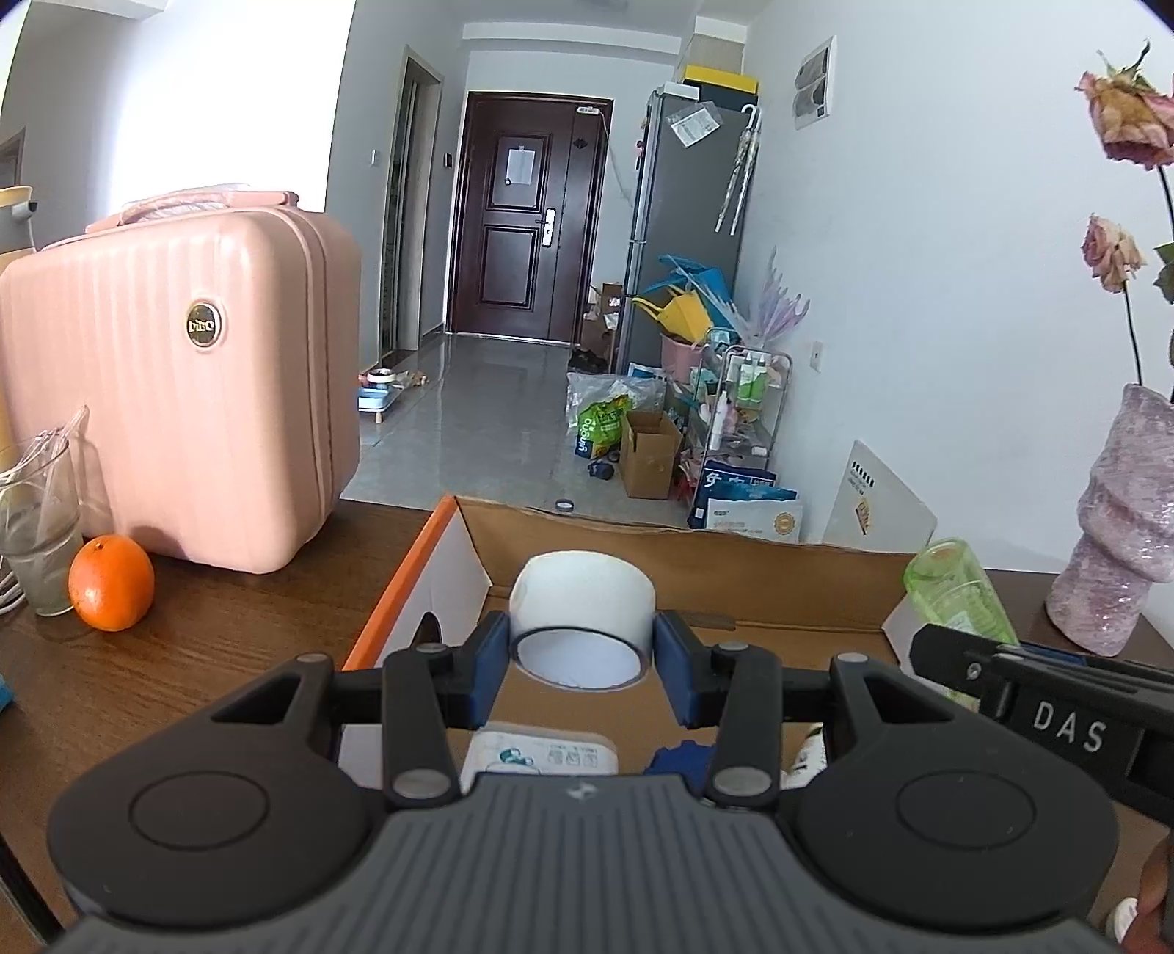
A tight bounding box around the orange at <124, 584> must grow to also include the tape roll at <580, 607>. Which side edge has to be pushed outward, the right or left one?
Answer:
right
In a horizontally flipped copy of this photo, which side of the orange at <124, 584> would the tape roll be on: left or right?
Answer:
left
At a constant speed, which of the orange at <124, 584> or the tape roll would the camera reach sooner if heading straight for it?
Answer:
the tape roll
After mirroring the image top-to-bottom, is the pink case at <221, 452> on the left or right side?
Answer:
left
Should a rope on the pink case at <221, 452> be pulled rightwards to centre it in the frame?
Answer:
yes
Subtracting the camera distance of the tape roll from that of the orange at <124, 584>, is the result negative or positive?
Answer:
positive
